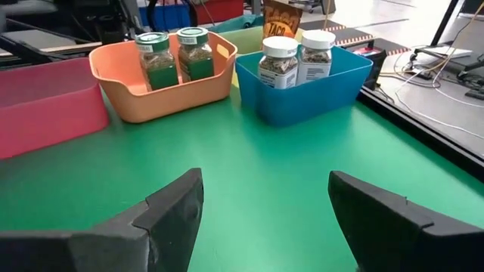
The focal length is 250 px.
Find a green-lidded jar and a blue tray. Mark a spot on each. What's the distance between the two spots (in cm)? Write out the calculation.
Green-lidded jar: pixel (195, 59), depth ≈ 34.9 cm
Blue tray: pixel (284, 106), depth ≈ 32.5 cm
Difference across the image ≈ 14.2 cm
Depth difference = 34.9 − 32.5 = 2.4 cm
Straight-line distance = √(difference across the image² + depth difference²) = √(14.2² + 2.4²) = 14.4 cm
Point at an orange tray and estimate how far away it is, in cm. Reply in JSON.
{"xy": [141, 105], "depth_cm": 33.5}
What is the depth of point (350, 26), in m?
3.745
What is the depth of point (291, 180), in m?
0.277
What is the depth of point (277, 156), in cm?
30.8
